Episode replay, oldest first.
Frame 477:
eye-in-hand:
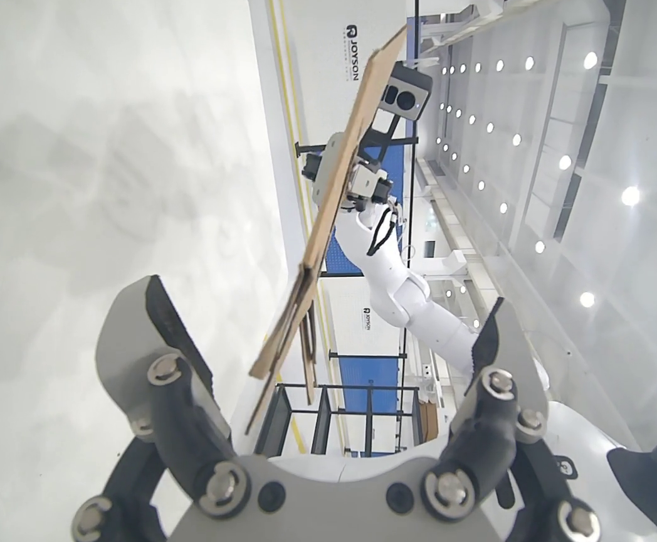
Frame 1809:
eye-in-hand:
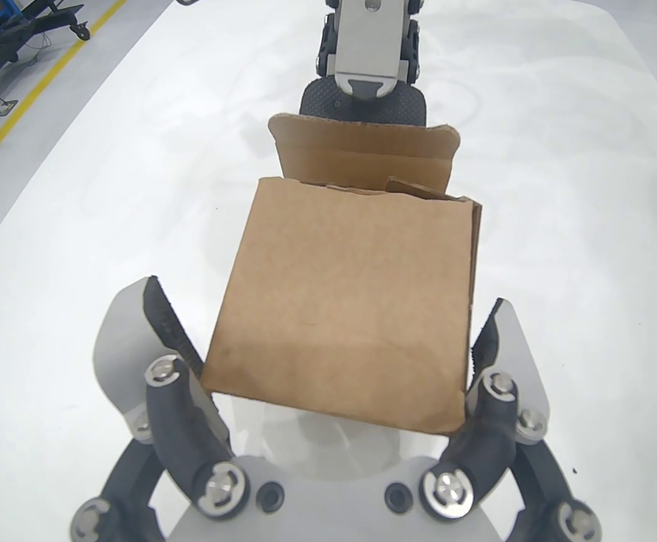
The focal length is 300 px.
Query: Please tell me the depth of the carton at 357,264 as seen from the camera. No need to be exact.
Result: I'd say 0.1 m.
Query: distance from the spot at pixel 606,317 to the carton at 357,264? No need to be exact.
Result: Roughly 0.2 m.
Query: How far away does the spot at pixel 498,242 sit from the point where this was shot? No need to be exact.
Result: It's about 0.2 m away.
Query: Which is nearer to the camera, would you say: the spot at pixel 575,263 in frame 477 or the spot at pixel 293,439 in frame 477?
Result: The nearer one is the spot at pixel 293,439 in frame 477.
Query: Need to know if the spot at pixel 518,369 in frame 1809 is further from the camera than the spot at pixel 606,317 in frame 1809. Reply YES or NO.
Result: NO.
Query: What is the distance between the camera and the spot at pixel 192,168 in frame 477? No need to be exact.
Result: Maybe 0.4 m.
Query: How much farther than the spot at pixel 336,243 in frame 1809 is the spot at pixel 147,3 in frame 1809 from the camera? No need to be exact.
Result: Roughly 1.8 m.
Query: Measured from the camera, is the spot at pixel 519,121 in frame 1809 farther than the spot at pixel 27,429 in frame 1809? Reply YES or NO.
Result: YES.
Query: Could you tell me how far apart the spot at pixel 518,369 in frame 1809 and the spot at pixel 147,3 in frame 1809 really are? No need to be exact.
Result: 2.9 m or so.
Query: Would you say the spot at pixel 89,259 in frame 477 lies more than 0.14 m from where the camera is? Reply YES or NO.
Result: YES.
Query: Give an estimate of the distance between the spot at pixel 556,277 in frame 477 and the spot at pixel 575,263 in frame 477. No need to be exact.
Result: I get 0.4 m.
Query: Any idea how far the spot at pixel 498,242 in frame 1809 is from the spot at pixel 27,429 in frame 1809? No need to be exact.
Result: About 0.3 m apart.
